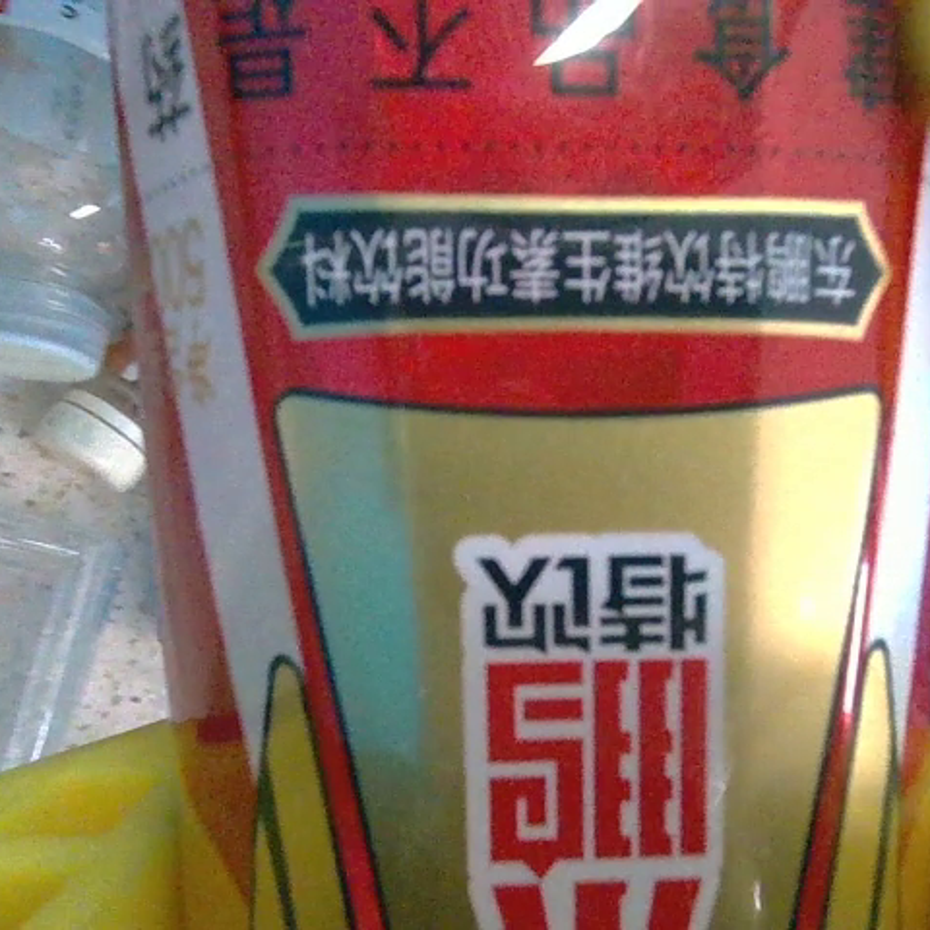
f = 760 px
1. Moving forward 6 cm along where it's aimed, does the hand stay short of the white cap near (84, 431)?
yes
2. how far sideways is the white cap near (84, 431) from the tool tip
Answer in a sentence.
Centering the tool tip on the white cap near (84, 431) calls for a sideways translation of 143 mm to the left.
